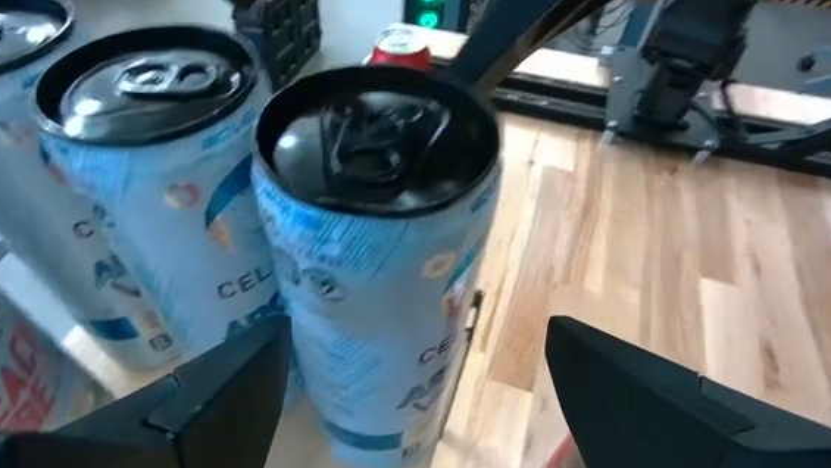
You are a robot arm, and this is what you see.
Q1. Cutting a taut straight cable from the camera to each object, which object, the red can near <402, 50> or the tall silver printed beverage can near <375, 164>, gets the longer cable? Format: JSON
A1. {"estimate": "the red can"}

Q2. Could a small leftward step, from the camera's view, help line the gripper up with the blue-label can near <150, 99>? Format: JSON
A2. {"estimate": "yes"}

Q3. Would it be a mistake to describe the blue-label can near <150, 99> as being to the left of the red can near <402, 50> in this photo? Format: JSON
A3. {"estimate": "no"}

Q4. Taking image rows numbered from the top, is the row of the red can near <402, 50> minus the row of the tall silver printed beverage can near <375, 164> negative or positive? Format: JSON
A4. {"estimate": "negative"}

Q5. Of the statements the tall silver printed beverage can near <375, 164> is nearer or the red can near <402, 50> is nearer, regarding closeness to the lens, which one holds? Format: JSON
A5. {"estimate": "the tall silver printed beverage can is nearer"}

